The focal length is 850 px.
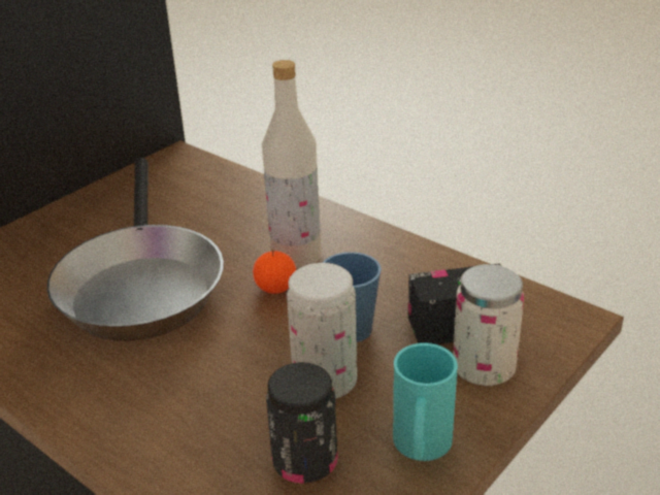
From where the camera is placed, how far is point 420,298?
1.060 m

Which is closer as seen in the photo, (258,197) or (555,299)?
(555,299)

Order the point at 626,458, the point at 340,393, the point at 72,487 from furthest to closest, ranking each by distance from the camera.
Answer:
the point at 626,458 → the point at 72,487 → the point at 340,393

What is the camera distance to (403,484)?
0.910 metres

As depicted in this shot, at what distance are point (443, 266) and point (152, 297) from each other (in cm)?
42.1

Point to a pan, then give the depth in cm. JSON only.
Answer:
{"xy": [136, 276], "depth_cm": 123.9}

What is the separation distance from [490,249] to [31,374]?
1.702 m

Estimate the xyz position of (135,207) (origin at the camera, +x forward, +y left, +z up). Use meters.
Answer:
(1.311, 0.299, 0.061)

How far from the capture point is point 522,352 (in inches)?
42.55

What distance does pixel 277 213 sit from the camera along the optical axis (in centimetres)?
120.5

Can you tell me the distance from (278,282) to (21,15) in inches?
22.29

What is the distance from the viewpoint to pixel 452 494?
896 millimetres

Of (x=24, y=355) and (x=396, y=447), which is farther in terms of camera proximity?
(x=24, y=355)

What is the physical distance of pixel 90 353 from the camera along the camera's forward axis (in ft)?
3.629

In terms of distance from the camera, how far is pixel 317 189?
1.207m

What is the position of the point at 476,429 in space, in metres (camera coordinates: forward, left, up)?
(0.972, -0.168, -0.208)

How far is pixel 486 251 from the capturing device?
253.0 centimetres

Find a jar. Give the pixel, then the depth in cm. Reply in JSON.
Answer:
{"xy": [488, 324], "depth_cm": 97.3}

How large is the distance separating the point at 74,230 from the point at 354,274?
0.504 m
